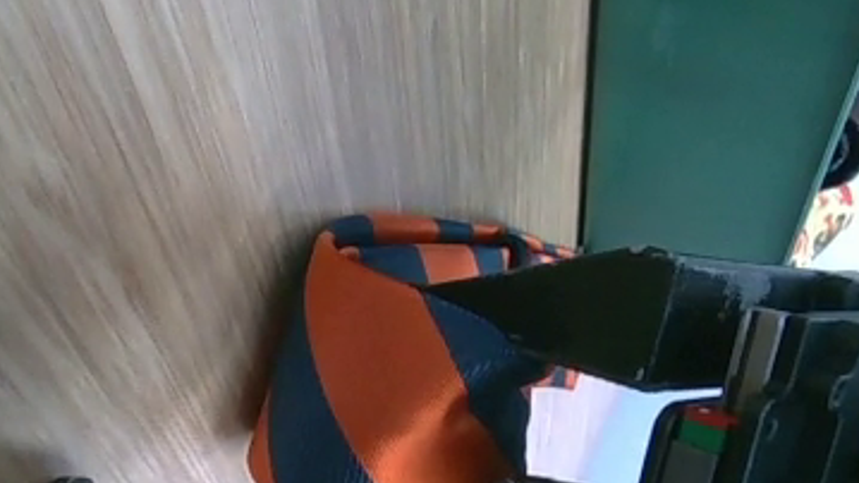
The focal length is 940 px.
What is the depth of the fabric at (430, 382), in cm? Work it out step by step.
Physical span ≈ 4.8 cm
Opposite edges: (286, 338), (528, 412)
Span in the image = √((528 - 286)² + (412 - 338)²) = 253 px
Depth = focal length · physical span / span in the image = 940 · 4.8 / 253 = 17.8 cm
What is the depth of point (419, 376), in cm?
16.3
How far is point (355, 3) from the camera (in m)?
0.173
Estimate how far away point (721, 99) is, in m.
0.302
